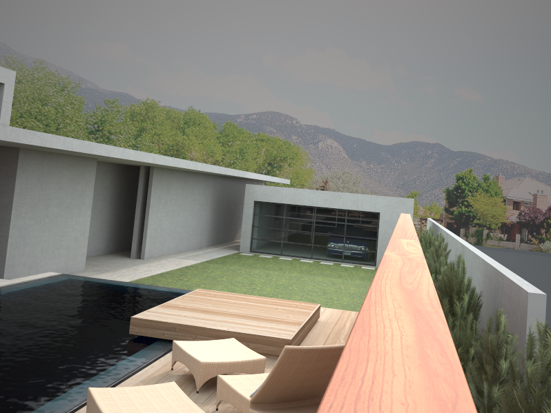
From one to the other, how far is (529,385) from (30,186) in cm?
1198

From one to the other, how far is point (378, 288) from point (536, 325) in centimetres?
264

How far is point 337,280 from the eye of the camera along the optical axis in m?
19.3

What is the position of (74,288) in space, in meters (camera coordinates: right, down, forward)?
(-3.37, 1.37, 10.50)

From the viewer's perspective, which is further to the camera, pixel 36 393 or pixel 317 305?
pixel 317 305

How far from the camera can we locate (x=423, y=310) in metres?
1.16

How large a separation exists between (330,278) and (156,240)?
587 centimetres

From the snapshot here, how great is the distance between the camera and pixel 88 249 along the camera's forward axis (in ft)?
62.8

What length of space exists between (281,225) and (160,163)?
9521 millimetres

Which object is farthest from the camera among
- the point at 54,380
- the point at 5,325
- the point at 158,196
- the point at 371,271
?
the point at 371,271

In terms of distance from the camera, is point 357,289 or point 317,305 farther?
point 357,289

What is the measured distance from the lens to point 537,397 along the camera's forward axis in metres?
3.49

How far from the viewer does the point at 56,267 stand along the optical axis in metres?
14.8

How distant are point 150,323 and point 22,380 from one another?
195 cm

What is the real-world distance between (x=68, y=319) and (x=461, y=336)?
501cm

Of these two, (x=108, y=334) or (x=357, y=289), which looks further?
(x=357, y=289)

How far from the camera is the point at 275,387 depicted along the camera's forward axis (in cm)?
484

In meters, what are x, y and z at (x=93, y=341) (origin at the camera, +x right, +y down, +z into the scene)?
(-2.12, 1.56, 7.34)

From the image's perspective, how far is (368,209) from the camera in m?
24.2

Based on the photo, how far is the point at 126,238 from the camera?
21.7 metres

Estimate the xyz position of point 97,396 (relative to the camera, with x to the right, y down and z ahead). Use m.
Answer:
(-1.33, 1.41, 4.75)

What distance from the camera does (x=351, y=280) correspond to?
19.5 metres

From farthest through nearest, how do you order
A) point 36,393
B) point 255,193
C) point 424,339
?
point 255,193 > point 36,393 > point 424,339
